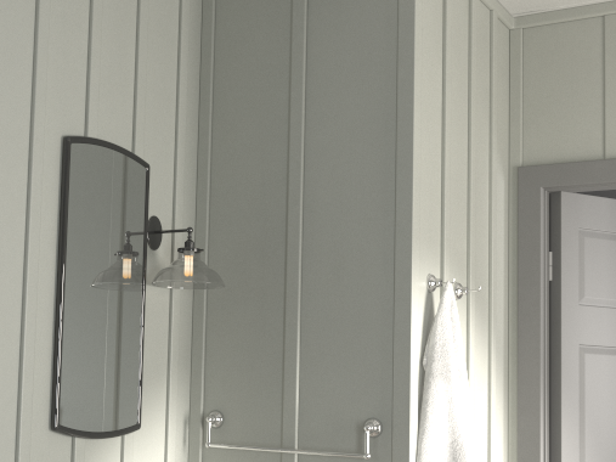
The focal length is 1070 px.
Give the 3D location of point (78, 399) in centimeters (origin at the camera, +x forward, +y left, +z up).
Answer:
(298, 65, -48)

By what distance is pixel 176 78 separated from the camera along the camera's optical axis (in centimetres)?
358

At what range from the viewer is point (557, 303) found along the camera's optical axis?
4175 millimetres

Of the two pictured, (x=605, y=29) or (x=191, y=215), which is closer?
(x=191, y=215)

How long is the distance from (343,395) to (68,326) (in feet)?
2.92

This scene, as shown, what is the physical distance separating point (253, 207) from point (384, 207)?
1.49ft

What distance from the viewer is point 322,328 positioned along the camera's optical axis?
3.39m

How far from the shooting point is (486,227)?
399 cm

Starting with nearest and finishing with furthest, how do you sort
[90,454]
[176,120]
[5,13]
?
[5,13]
[90,454]
[176,120]

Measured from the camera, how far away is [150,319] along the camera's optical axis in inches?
132

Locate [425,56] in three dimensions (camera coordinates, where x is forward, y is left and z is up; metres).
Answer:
(3.50, -0.36, 0.54)

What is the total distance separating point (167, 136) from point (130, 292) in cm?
57

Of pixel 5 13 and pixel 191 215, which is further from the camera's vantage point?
pixel 191 215

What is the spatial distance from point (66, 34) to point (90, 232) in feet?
1.88

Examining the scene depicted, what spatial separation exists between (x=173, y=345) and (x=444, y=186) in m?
1.01

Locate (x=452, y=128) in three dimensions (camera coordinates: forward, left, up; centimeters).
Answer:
(370, -47, 34)

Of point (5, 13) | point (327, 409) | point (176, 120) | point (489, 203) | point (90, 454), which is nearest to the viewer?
point (5, 13)

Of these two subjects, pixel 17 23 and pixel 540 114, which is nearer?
pixel 17 23

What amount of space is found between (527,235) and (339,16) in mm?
1199

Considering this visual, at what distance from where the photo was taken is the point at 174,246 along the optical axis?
3489mm

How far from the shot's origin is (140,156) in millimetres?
3336

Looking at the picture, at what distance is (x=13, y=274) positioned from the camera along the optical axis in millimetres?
2786

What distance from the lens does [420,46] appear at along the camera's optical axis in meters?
3.43
